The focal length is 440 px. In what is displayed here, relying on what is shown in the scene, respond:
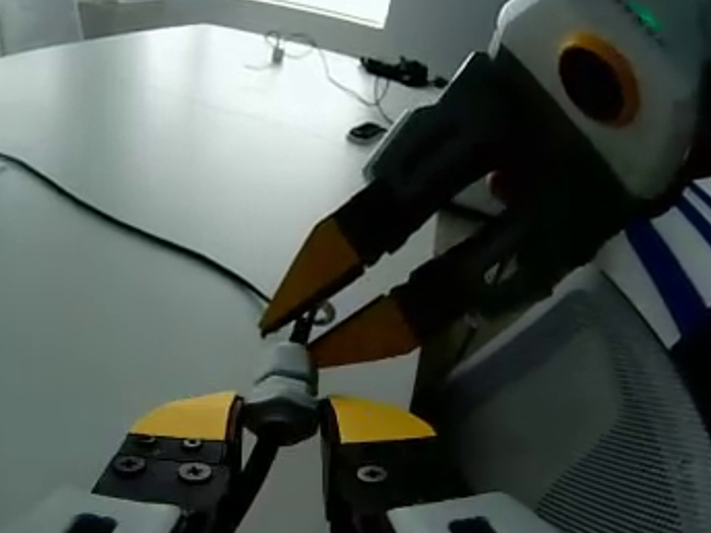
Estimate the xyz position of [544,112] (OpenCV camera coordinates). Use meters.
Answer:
(0.067, -0.050, 0.134)

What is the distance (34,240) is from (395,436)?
443 millimetres

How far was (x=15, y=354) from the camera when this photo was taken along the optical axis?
26.5cm

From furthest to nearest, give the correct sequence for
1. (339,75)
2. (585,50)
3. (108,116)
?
(339,75), (108,116), (585,50)

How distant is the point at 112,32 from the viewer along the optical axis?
200.8cm

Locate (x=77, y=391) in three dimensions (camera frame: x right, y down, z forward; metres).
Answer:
(-0.199, 0.102, 0.268)

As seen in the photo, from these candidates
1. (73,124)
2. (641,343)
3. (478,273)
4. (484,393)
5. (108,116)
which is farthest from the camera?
(108,116)

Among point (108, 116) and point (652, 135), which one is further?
point (108, 116)

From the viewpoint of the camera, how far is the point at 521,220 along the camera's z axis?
150mm

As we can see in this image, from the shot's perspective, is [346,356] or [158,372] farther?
[158,372]

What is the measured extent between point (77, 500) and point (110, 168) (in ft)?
1.886

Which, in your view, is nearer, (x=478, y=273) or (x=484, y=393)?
(x=478, y=273)

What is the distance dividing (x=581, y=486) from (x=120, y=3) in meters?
2.830

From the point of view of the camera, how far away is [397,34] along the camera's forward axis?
200.8 cm

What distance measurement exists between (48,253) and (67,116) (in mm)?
412

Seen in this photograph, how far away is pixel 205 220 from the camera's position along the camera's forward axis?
0.493 meters

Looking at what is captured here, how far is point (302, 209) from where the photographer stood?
0.577 metres

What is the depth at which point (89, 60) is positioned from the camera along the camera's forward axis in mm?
918

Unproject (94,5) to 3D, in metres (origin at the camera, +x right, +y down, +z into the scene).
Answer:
(-1.452, -1.466, 1.821)

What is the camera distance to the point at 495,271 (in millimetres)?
151

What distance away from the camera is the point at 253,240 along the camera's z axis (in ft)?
1.602

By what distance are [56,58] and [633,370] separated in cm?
133.6

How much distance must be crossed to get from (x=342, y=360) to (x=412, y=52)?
221.7cm
